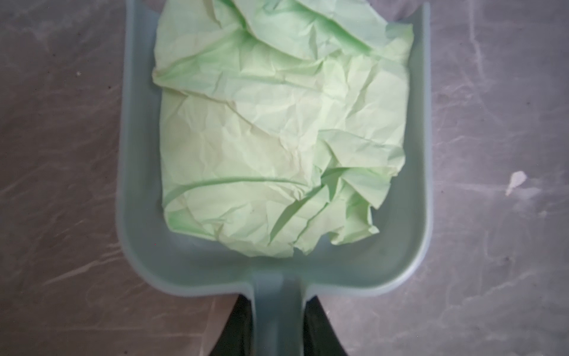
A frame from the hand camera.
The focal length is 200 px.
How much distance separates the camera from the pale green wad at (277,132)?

Roughly 3.1 in

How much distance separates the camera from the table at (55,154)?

Roughly 3.9 in

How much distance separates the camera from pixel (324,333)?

Roughly 2.7 in

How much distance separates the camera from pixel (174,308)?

Roughly 4.2 in

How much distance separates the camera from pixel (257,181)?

Roughly 3.2 in

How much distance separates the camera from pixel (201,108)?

Roughly 3.1 in

